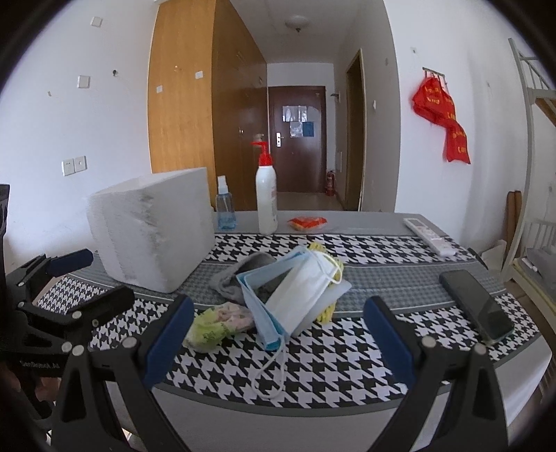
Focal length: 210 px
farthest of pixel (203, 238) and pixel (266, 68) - pixel (266, 68)
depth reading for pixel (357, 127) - 236 centimetres
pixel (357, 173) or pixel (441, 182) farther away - pixel (357, 173)
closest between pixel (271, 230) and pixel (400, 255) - pixel (400, 255)
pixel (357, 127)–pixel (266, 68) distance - 209 centimetres
